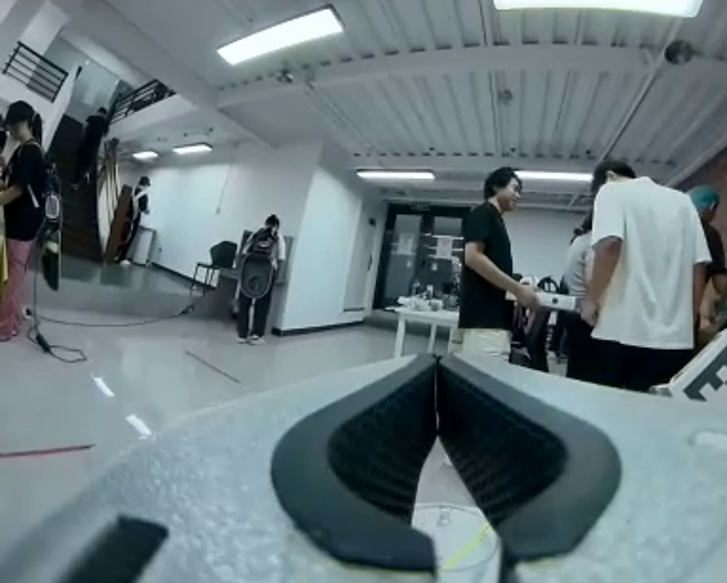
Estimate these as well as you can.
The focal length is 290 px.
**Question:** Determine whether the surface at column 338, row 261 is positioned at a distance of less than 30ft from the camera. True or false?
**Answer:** True.

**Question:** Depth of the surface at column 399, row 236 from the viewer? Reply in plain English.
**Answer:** The image puts the surface at column 399, row 236 at a depth of 15.2ft.

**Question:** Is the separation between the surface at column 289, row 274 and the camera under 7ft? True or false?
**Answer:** False.

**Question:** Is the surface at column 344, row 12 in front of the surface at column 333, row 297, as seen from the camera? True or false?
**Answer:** True.

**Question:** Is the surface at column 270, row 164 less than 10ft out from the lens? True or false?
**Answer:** False.

